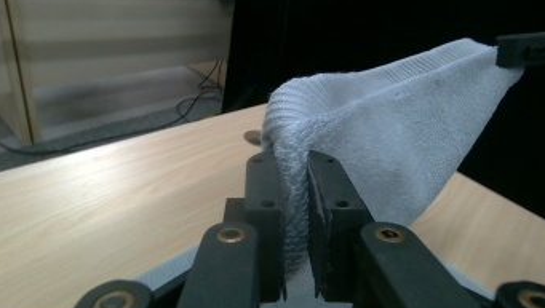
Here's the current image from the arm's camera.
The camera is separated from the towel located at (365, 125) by 17.1 cm.
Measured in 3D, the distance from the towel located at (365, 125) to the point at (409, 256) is 11.3 cm.
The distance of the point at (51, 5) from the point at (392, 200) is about 144.3 cm.
